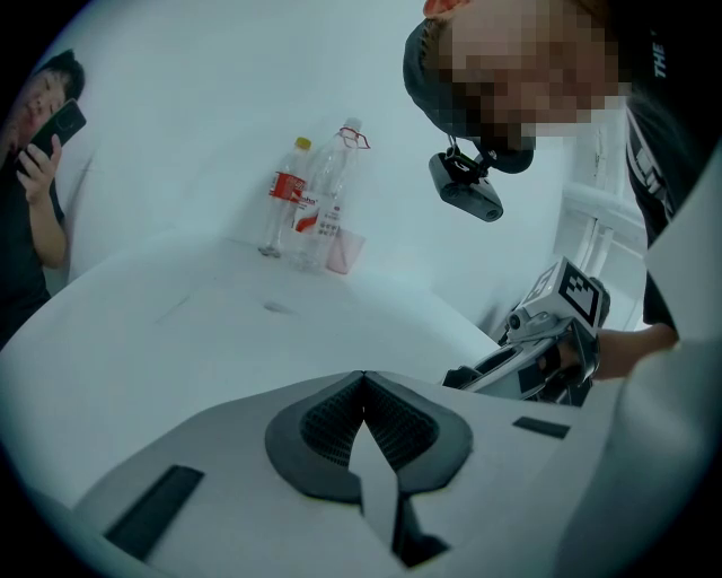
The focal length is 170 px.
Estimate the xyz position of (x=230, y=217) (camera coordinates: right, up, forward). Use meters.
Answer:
(-0.268, 0.145, 0.282)

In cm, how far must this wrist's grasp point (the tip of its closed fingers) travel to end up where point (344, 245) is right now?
35.6

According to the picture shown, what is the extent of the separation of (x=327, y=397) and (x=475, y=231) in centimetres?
89.8

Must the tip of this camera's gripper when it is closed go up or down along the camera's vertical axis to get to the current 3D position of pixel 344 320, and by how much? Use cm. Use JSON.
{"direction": "down", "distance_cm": 3.4}

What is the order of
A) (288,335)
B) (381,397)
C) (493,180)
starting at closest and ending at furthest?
(381,397)
(288,335)
(493,180)

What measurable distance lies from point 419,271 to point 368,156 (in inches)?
15.38

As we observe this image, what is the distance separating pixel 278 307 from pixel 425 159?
0.639 metres

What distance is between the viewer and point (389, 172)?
0.429 m

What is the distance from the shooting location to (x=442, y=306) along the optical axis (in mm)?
693

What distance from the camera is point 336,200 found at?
38.3cm

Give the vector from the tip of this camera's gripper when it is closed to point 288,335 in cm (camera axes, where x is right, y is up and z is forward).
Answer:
(-16.9, -5.0, 23.6)

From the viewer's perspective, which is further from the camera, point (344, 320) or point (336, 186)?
point (344, 320)

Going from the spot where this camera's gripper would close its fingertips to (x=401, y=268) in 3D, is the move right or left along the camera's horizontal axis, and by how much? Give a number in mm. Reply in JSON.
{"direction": "right", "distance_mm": 114}

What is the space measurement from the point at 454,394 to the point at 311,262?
0.382m

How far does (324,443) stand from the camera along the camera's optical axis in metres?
0.064

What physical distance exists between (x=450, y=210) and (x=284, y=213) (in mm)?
586

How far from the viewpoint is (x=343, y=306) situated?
46.0 centimetres

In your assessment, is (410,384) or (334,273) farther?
(334,273)

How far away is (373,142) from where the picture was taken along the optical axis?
38.4 centimetres

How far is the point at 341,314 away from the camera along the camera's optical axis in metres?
0.460

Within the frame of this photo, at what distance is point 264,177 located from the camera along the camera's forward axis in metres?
0.293

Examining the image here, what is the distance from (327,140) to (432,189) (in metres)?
0.377

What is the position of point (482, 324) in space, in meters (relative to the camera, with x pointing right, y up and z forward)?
(0.803, -0.243, 0.993)

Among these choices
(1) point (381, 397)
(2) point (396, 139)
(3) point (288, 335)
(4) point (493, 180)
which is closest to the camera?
(1) point (381, 397)

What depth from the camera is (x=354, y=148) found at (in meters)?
0.365

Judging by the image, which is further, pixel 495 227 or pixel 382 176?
pixel 495 227

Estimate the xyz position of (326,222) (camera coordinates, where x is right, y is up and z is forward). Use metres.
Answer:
(-0.085, 0.156, 0.386)
